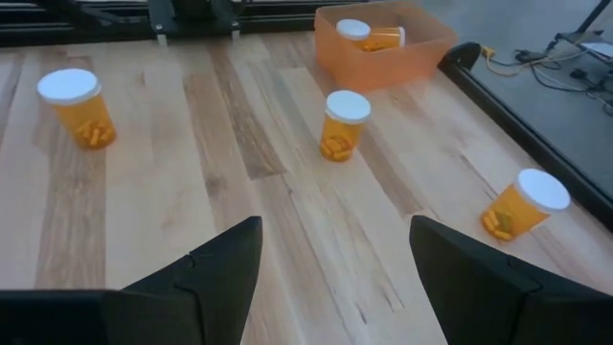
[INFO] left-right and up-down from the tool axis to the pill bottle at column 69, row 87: left 22.2 cm, up 3.2 cm
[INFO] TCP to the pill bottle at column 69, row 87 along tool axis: 18.3 cm
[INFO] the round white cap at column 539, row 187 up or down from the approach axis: down
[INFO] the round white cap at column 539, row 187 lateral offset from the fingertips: right 19.7 cm
